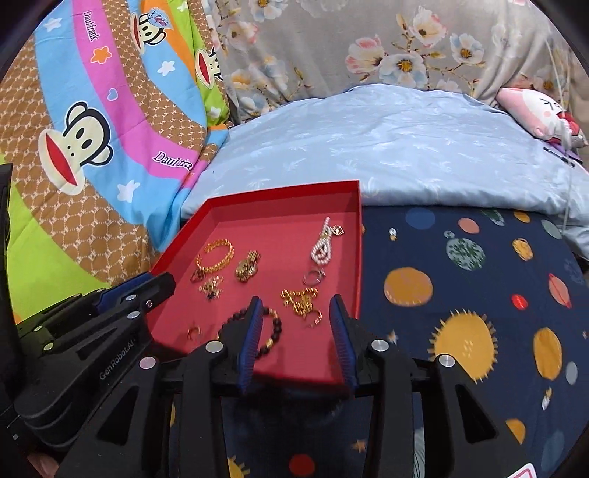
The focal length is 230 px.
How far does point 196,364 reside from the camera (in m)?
0.063

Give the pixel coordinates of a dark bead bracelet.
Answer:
(274, 333)

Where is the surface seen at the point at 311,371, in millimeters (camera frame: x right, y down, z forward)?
(13, 100, 164)

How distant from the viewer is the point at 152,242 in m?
0.347

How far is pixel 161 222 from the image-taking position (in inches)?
14.14

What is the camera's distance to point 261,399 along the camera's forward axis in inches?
6.03

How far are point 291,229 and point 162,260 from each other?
17.8cm

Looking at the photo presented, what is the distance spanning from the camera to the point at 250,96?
905 millimetres

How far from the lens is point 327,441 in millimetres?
118

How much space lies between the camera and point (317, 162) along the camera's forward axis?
382 millimetres

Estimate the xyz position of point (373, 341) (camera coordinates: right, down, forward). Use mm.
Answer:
(29, 35, 77)

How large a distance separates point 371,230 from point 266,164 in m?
0.252

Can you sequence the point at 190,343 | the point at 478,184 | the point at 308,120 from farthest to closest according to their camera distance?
the point at 308,120 → the point at 478,184 → the point at 190,343

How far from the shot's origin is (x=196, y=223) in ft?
1.055

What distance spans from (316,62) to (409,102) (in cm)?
43.0

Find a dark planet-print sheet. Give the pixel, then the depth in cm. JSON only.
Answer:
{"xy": [460, 294], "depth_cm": 17.5}

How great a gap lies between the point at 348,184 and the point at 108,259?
39.8 cm

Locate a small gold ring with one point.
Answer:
(194, 332)

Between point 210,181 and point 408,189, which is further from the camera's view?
point 210,181

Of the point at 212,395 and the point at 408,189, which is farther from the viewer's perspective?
the point at 408,189
